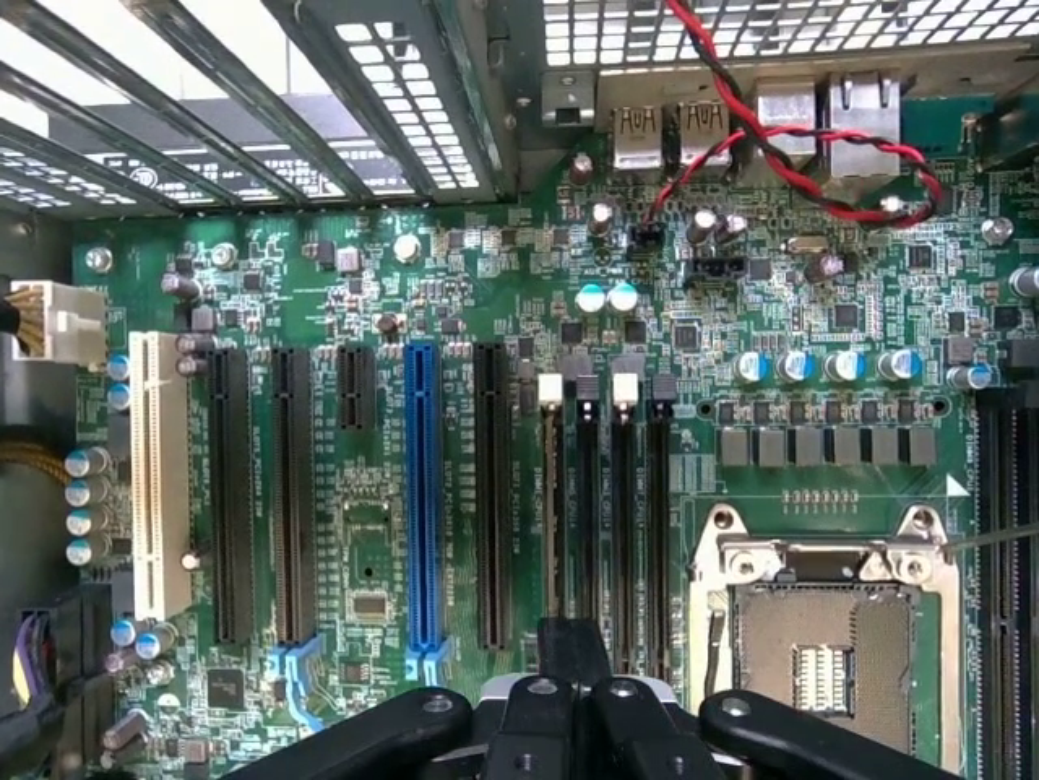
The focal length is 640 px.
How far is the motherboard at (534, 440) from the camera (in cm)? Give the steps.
Physical size ≈ 28.6 cm
Edges: (79, 442), (1027, 438)
Size in the image = √((1027 − 79)² + (442 − 438)²) = 948 px
Depth = focal length × physical size / size in the image = 640 × 28.6 / 948 = 19.3 cm
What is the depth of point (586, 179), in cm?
18.6
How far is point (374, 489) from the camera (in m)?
0.198
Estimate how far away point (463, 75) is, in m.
0.118
